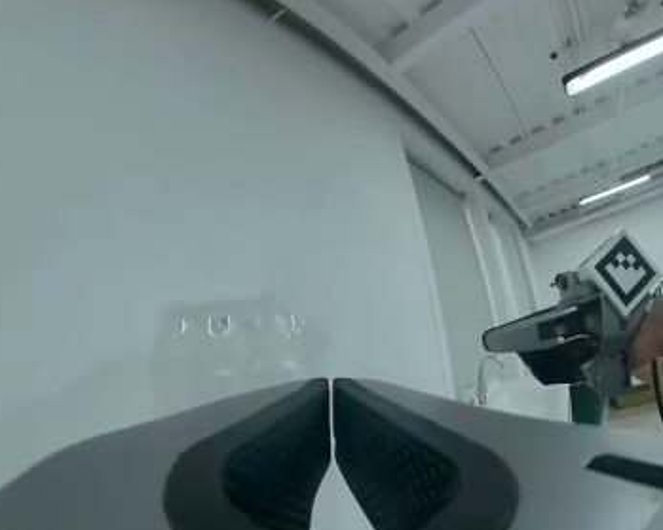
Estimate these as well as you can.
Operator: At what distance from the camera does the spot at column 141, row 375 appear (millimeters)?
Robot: 474 millimeters
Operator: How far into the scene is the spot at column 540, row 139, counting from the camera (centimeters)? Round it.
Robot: 210 centimeters
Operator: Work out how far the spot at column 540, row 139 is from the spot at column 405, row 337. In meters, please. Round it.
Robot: 2.35 meters
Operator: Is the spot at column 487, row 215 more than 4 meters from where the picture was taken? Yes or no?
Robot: No
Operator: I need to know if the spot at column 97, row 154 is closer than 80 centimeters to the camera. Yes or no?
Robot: Yes
